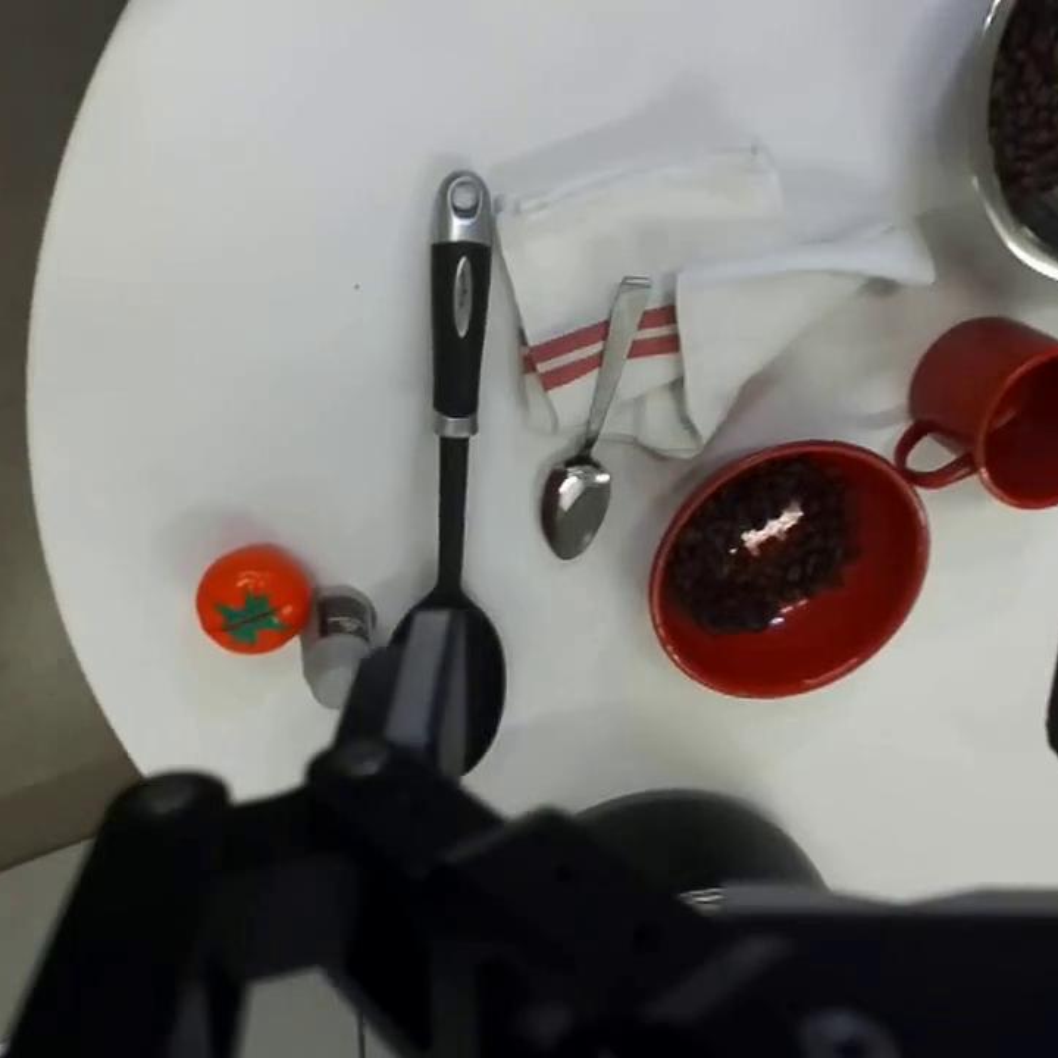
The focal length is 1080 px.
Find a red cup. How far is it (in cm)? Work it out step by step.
Location: (1051, 401)
Edges: (1000, 499), (1040, 333)
Apparent size = √((1040 − 1000)² + (499 − 333)²) = 171 px
True size ≈ 8.4 cm
Distance from the camera = focal length × true size / apparent size = 1080 × 8.4 / 171 = 53.1 cm
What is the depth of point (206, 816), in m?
0.106
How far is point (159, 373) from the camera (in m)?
0.548
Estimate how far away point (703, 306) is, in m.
0.516
